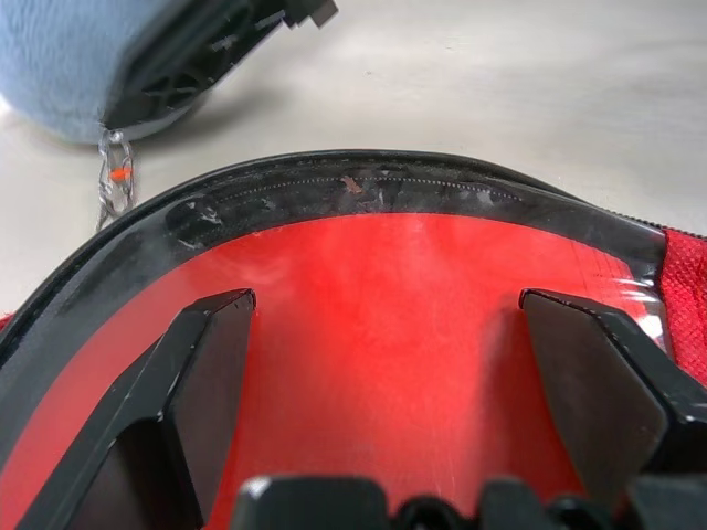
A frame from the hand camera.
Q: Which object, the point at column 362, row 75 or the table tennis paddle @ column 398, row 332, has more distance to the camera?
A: point at column 362, row 75
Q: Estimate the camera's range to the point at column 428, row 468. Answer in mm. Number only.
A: 88
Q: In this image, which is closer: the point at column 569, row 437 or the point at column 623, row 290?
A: point at column 569, row 437
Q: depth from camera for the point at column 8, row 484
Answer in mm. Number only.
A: 90
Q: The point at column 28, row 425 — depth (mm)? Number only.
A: 96
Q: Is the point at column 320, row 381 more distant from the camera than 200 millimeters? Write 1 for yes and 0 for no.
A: 0
